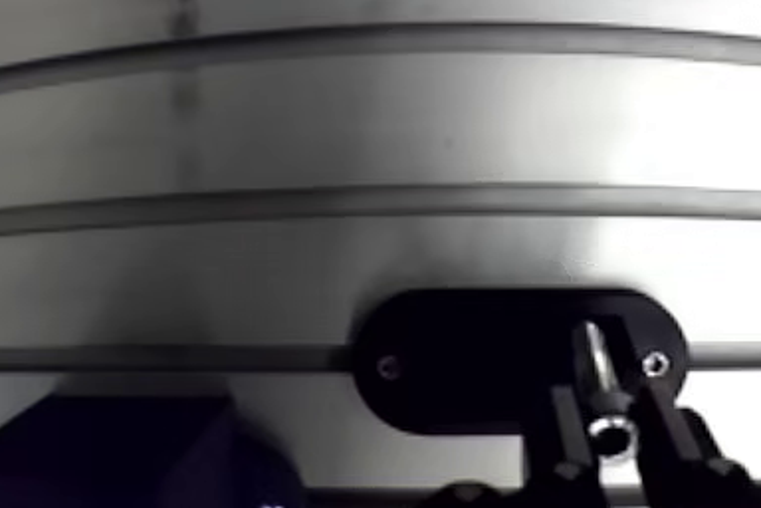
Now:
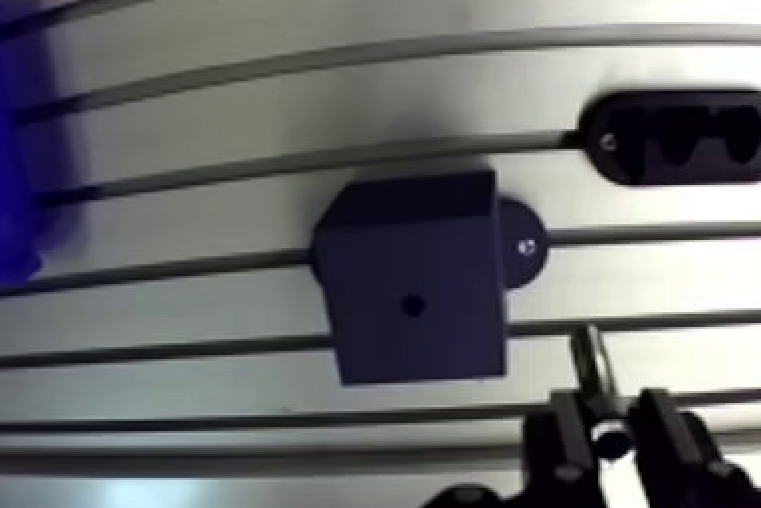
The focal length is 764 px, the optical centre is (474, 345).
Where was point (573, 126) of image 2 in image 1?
[343, 340]
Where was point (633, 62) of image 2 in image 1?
[435, 245]
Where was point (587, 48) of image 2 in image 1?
[366, 221]
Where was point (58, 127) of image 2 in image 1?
out of view
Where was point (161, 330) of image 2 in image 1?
out of view
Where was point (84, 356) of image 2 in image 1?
out of view
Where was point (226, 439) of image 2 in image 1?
out of view
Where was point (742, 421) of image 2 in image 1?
out of view
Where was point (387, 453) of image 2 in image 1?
out of view
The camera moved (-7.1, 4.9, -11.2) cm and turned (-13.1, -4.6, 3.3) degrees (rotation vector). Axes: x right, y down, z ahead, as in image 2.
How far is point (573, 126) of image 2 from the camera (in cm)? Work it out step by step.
In image 1: (343, 340)
Lens distortion: too large to triangulate
Depth ≈ 34.8 cm
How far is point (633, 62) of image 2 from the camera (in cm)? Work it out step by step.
In image 1: (435, 245)
Lens distortion: too large to triangulate
Depth ≈ 33.2 cm
